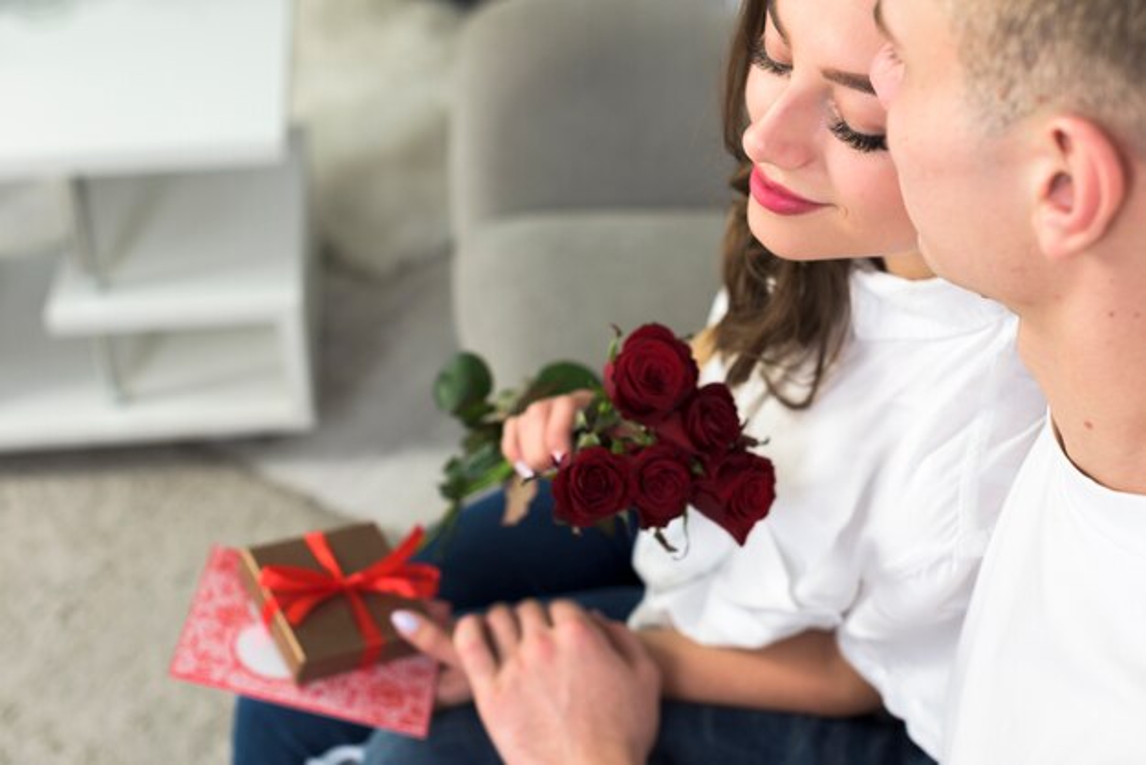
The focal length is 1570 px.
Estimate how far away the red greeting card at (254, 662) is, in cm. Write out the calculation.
Edges: (188, 610), (437, 673)
Real span: about 21.5 cm
Span in pixels = sqrt((437 - 188)^2 + (673 - 610)^2) = 257 px
Depth = focal length * real span / span in pixels = 1570 * 21.5 / 257 = 131.3 cm
